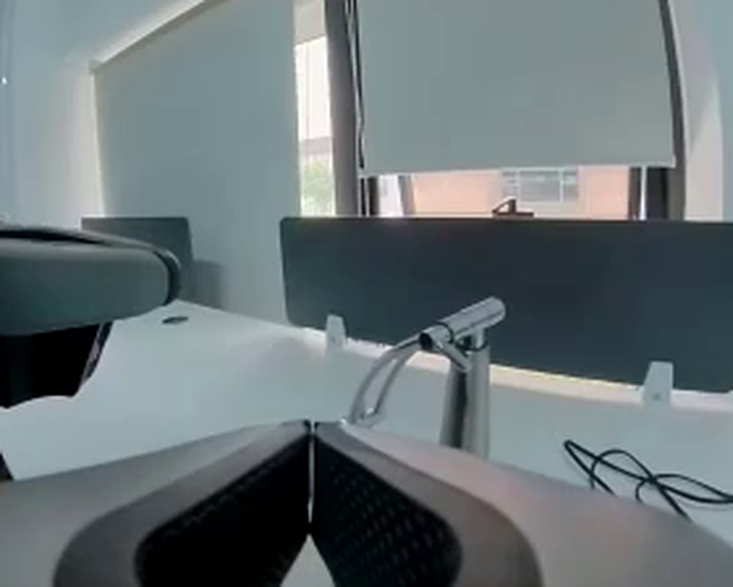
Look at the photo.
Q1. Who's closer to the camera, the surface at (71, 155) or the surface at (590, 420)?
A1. The surface at (590, 420).

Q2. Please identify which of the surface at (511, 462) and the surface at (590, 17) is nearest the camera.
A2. The surface at (511, 462).

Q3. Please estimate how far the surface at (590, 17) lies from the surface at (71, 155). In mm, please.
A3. 2035 mm.

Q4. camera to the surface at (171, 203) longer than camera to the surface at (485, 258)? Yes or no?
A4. Yes.

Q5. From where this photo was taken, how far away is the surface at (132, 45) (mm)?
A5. 1255 mm.

